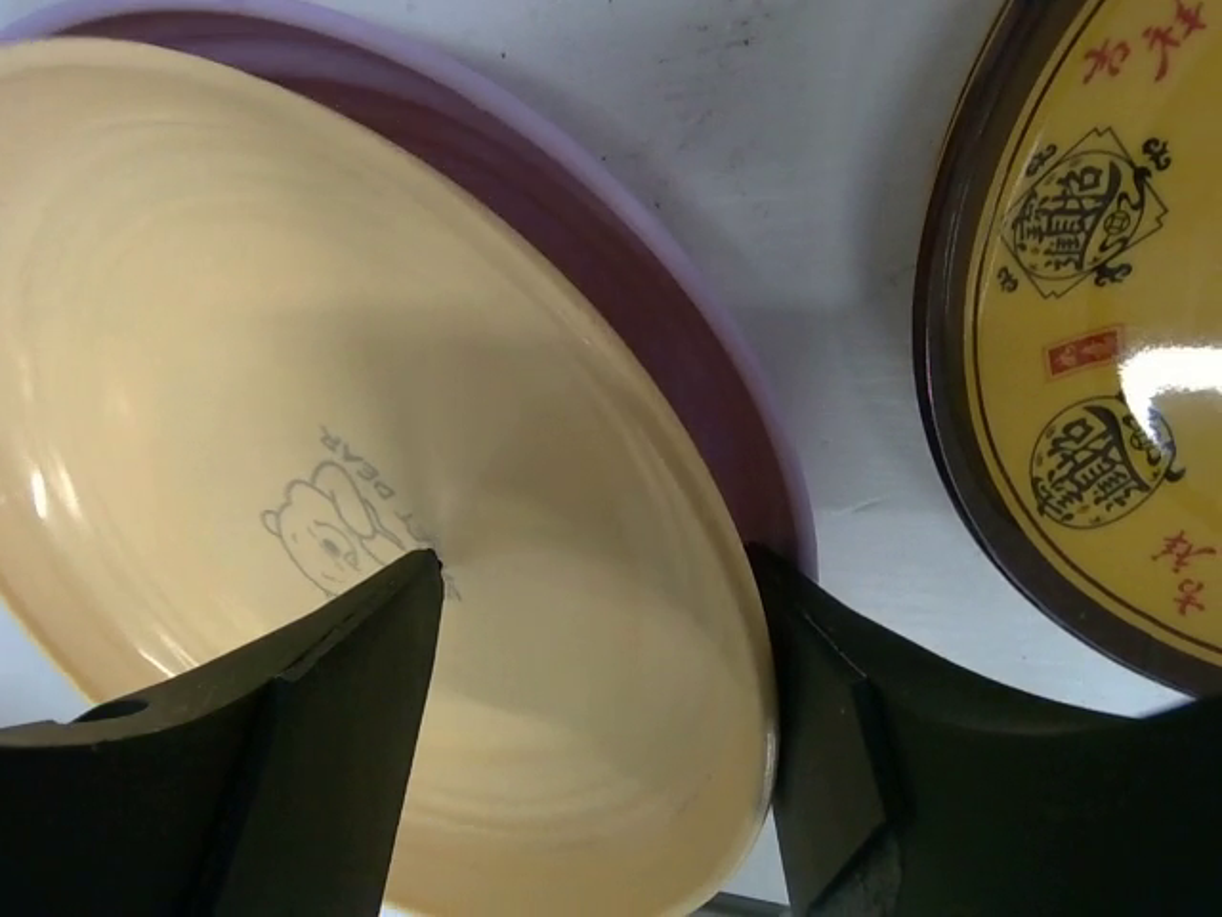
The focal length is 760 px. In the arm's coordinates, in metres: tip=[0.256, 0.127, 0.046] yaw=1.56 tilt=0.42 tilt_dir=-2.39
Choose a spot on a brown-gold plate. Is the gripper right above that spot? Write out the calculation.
Brown-gold plate: pixel (1089, 323)
Going straight down, the gripper lands at: (588, 561)
Offset right in the image ≈ 0.075 m
Offset up in the image ≈ 0.054 m
Image right, in the arm's axes = (cos(yaw), sin(yaw)) = (cos(1.56), sin(1.56)) = (0.011, 1.000)
Image up, in the arm's axes = (-sin(yaw), cos(yaw)) = (-1.000, 0.011)
Move = offset right × image right + offset up × image up = 0.075 × (0.011, 1.000) + 0.054 × (-1.000, 0.011) = (-0.053, 0.076) m
Goal = tip + move = (0.256, 0.127) + (-0.053, 0.076) = (0.203, 0.203) m
Distance to move = √((-0.053)² + 0.076²) = 0.093 m
Lined up (within 0.02 m)? 0.093 ≥ 0.02, so no
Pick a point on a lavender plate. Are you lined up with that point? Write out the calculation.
Lavender plate: pixel (713, 411)
Going straight down, the gripper lands at: (588, 561)
Offset right in the image ≈ 0.021 m
Offset up in the image ≈ 0.030 m
Image right, in the arm's axes = (cos(yaw), sin(yaw)) = (cos(1.56), sin(1.56)) = (0.011, 1.000)
Image up, in the arm's axes = (-sin(yaw), cos(yaw)) = (-1.000, 0.011)
Move = offset right × image right + offset up × image up = 0.021 × (0.011, 1.000) + 0.030 × (-1.000, 0.011) = (-0.030, 0.021) m
Goal = tip + move = (0.256, 0.127) + (-0.030, 0.021) = (0.226, 0.148) m
Distance to move = √((-0.030)² + 0.021²) = 0.037 m
Lined up (within 0.02 m)? 0.037 ≥ 0.02, so no
